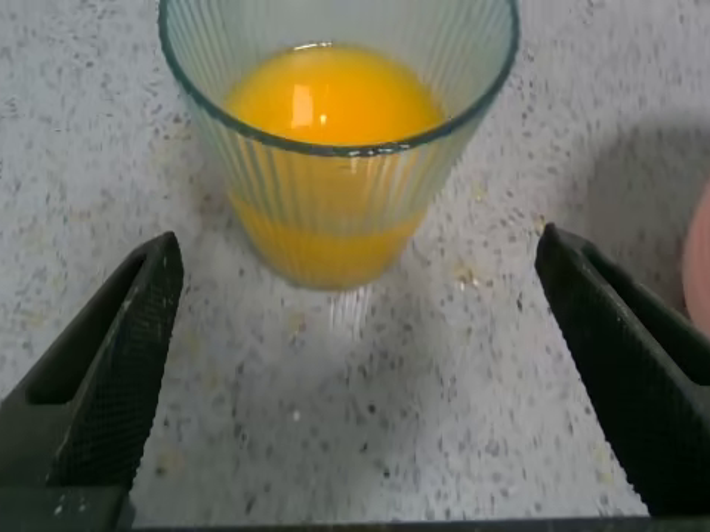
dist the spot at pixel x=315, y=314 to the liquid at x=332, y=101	83 mm
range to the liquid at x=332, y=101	152 mm
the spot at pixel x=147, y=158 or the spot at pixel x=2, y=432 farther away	the spot at pixel x=147, y=158
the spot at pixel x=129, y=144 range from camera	214 mm
